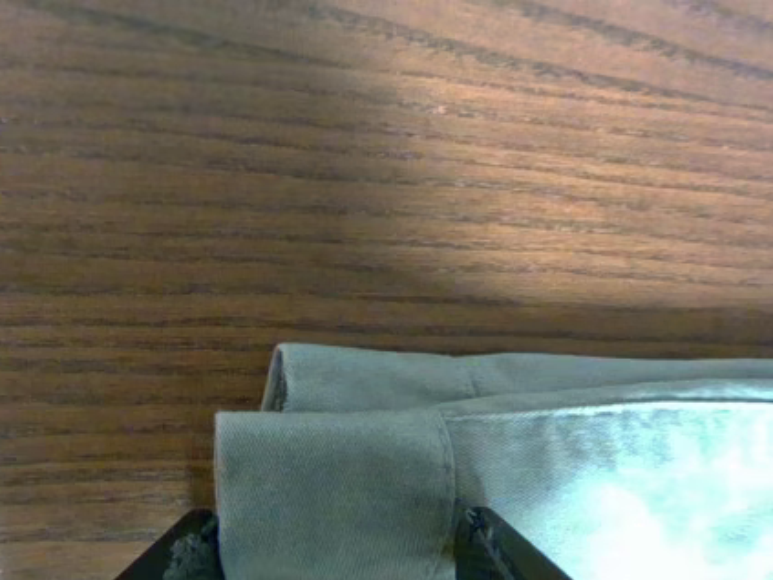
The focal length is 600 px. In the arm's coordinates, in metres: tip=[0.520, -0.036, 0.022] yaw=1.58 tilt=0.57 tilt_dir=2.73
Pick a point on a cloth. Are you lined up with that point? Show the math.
Cloth: at (709, 482)
Where the gripper would land: (334, 536)
Error right in the image ≈ 0.082 m
Error up in the image ≈ 0.005 m
Image right, in the arm's axes = (cos(yaw), sin(yaw)) = (cos(1.58), sin(1.58)) = (-0.009, 1.000)
Image up, in the arm's axes = (-sin(yaw), cos(yaw)) = (-1.000, -0.009)
Move = error right * image right + error up * image up = 0.082 * (-0.009, 1.000) + 0.005 * (-1.000, -0.009) = (-0.006, 0.082) m
Target = tip + move = (0.520, -0.036) + (-0.006, 0.082) = (0.514, 0.046) m
Length of the move = sqrt((-0.006)^2 + 0.082^2) = 0.082 m
Lined up (within 0.02 m)? 0.082 >= 0.02, so no
